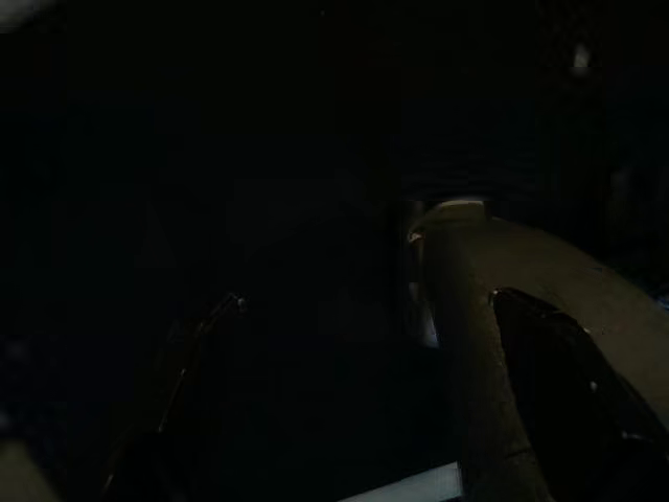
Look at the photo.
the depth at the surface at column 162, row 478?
Roughly 6.9 cm.

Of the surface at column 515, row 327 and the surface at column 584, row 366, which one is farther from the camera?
The surface at column 515, row 327.

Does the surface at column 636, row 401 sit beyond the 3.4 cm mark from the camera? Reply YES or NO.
YES.

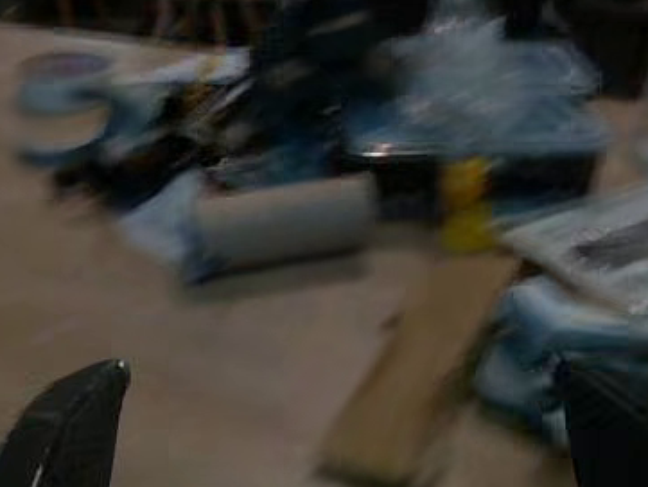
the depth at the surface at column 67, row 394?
Roughly 8.7 cm.

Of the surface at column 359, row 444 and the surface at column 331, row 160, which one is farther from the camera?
The surface at column 331, row 160.

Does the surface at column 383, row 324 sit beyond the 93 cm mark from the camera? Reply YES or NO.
NO.

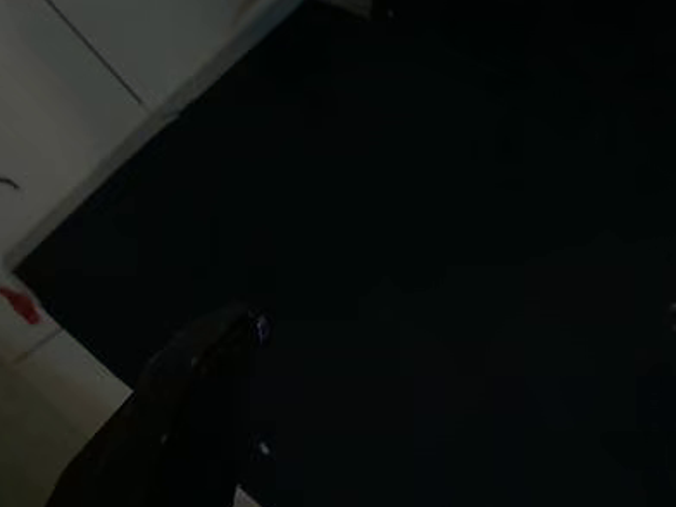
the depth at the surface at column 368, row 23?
Roughly 62.5 cm.

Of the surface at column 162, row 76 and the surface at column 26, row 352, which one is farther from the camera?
The surface at column 26, row 352.

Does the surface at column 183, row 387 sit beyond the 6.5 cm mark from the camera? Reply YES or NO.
YES.

